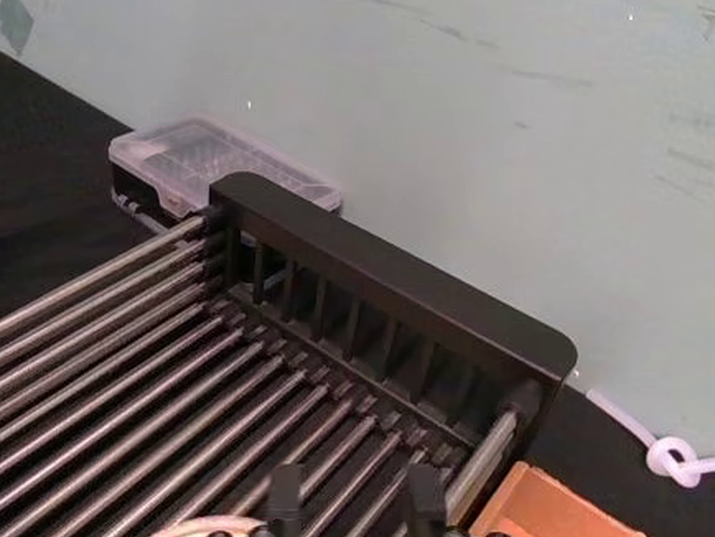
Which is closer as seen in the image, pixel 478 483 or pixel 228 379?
pixel 478 483

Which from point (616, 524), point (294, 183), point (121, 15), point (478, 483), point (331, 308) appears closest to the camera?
point (478, 483)

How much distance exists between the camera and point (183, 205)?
42.9 cm

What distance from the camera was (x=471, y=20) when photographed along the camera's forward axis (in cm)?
35.0

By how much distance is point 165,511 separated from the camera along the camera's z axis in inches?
11.50

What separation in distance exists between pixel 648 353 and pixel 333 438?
0.180 metres

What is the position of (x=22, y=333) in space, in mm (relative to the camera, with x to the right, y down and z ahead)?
(-156, 30, 293)

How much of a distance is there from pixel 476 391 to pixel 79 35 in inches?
20.11

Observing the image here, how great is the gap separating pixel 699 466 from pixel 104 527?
12.00 inches

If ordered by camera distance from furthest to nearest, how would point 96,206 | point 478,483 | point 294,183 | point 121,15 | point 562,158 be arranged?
point 121,15
point 96,206
point 294,183
point 562,158
point 478,483

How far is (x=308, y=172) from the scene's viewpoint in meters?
0.474

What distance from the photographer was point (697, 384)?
0.351m

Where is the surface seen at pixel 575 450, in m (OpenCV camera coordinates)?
(0.121, 0.102, 0.362)

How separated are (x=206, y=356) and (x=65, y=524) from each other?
0.385 feet

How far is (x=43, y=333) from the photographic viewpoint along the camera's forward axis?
0.975 ft

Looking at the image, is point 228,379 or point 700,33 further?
point 228,379

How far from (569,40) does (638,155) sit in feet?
0.215

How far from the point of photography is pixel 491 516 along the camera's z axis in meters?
0.274

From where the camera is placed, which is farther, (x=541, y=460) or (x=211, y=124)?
(x=211, y=124)

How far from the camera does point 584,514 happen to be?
0.289 meters

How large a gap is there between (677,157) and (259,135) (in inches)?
11.69

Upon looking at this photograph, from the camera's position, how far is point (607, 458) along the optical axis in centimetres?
36.0

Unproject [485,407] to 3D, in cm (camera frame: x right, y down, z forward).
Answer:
(6.3, 6.9, 32.2)
